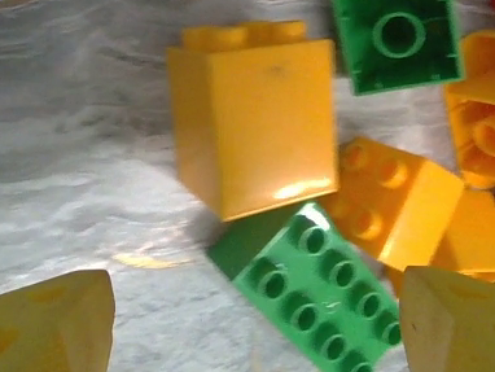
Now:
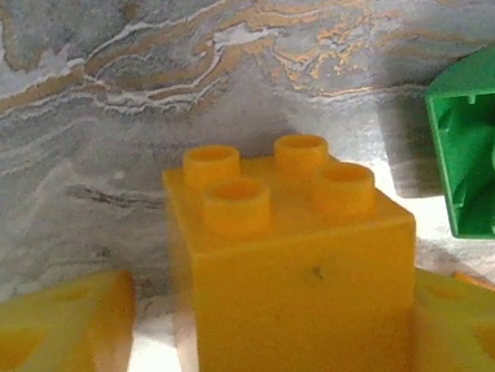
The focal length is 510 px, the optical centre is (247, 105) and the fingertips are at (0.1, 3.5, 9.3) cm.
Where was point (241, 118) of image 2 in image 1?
[216, 8]
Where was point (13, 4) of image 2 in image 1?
out of view
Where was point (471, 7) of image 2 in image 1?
out of view
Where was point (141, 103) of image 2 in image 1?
out of view
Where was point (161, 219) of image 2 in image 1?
[161, 77]
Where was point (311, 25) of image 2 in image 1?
out of view
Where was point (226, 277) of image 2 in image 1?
[224, 69]
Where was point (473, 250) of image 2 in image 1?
[369, 122]
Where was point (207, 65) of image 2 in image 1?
out of view
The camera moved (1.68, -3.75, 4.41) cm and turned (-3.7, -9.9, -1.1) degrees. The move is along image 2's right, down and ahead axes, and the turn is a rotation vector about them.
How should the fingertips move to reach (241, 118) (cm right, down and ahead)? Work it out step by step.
In image 1: (216, 8)
Lens distortion: small
Without the rotation = (216, 8) rotated by (3.7, 9.9, 1.1) degrees = (307, -27)
Shift in y = -27 − 118 = -145 px
Pixels from centre = -27 − 105 = -132 px
Depth = (focal length × move down − pixels from centre × move ahead) / shift = (510 × (-3.75) − (-132) × 4.41) / (-145) = (-1912.5 − (-582.12)) / (-145) = -1330.38 / (-145) = 9.2 cm
Right of the camera = (x − centre x) × depth / focal length = (241 − 247) × 9.2 / 510 = -0.1 cm
Down from the camera = (y − centre y) × depth / focal length = (118 − 105) × 9.2 / 510 = 0.2 cm
Offset = (right, down, depth) − fingertips = (-0.1, 0.2, 9.2) − (0.1, 3.5, 9.3) = (-0.2, -3.3, -0.1) cm
Between the fingers? no
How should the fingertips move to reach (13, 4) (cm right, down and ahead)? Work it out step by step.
In image 1: out of view, so can't triangulate
Estimated depth ≈ 7.9 cm
Right of the camera = (x − centre x) × depth / focal length = (13 − 247) × 7.9 / 510 = -3.6 cm
Down from the camera = (y − centre y) × depth / focal length = (4 − 105) × 7.9 / 510 = -1.6 cm
Offset = (right, down, depth) − fingertips = (-3.6, -1.6, 7.9) − (0.1, 3.5, 9.3) = (-3.7, -5.1, -1.4) cm
Between the fingers? no
